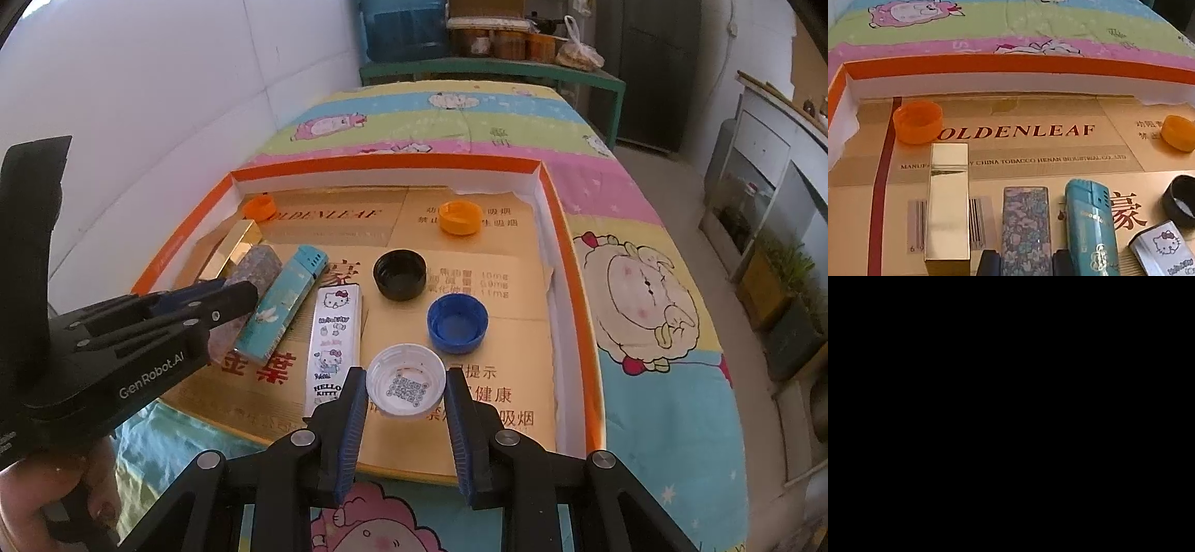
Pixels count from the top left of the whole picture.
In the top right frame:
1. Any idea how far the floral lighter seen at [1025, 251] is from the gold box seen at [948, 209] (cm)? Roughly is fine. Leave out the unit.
4
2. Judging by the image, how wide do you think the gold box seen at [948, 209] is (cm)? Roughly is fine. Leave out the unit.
2
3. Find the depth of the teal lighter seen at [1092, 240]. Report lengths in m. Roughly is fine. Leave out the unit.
0.14
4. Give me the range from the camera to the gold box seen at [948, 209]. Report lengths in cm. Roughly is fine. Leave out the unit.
13
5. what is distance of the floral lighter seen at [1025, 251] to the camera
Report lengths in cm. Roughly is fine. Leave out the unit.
12
